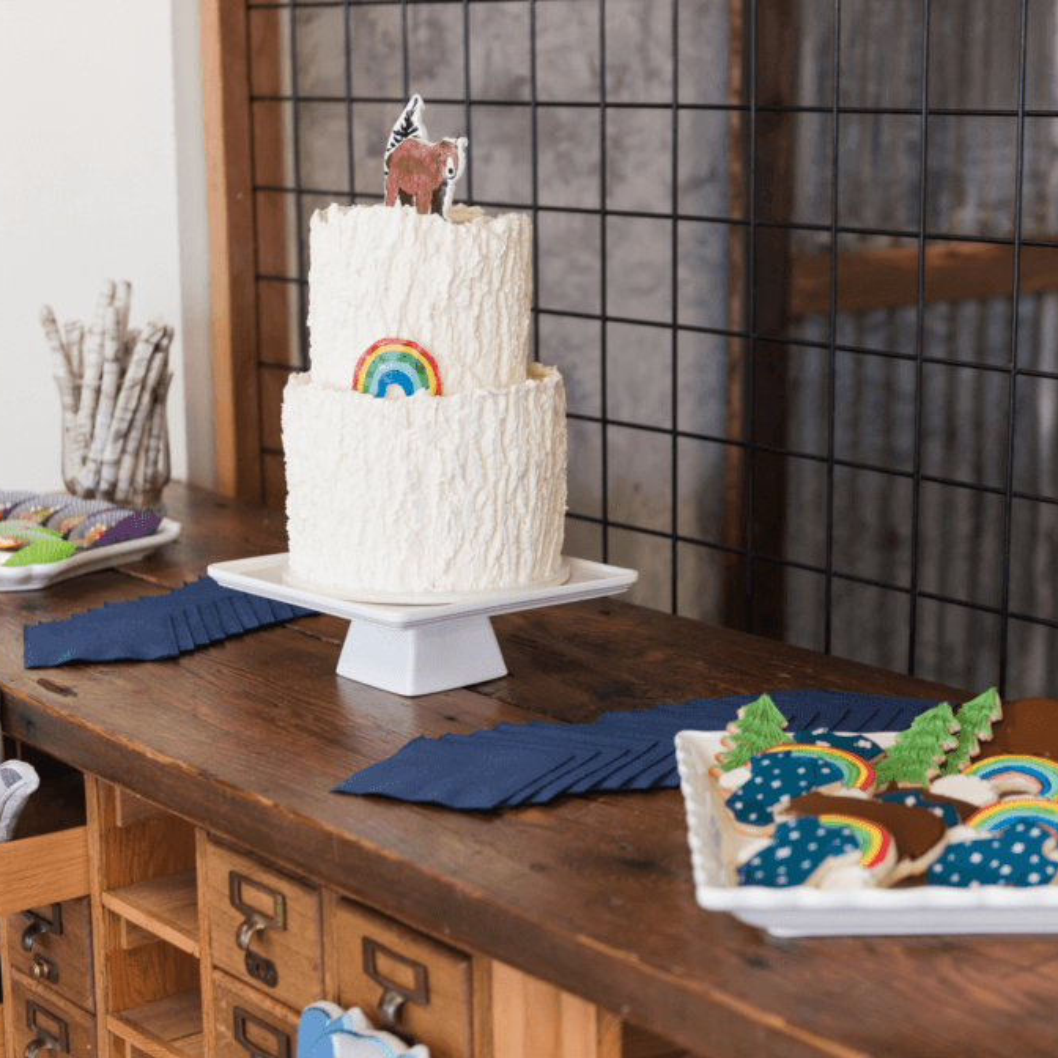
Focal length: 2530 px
From the camera's viewpoint, is the white cake stand at pixel (421, 627) closer in than the white tray at pixel (932, 899)?
[a] Yes
[b] No
=> [b] No
How far apart, point to point, are the white cake stand at pixel (421, 627) and the two-tier white cake at pixel (422, 408)?
[a] 0.06 m
[b] 0.17 m
[c] 0.10 m
[d] 0.27 m
=> [b] 0.17 m
Where along the depth axis is the two-tier white cake at pixel (422, 408), counting from the camera?
[a] 3.49 m
[b] 1.82 m
[c] 0.94 m
=> [b] 1.82 m
If you stretched a string from the white tray at pixel (932, 899) straight to the spot at (199, 131), how long would it be?
[a] 1.45 m
[b] 0.72 m
[c] 0.36 m
[d] 0.18 m
=> [a] 1.45 m
Can you tell me which is farther away, the spot at (742, 18) or the spot at (348, 413)?
[a] the spot at (348, 413)
[b] the spot at (742, 18)
=> [b] the spot at (742, 18)
For this image, determine the depth of the spot at (199, 131).
[a] 2.60 m
[b] 1.40 m
=> [a] 2.60 m
Depth of the spot at (306, 452) from the viewer?
[a] 0.89 m
[b] 1.86 m
=> [b] 1.86 m
For the log: distance between the spot at (742, 18) and the spot at (348, 413)?
[a] 0.92 m
[b] 1.60 m
=> [a] 0.92 m
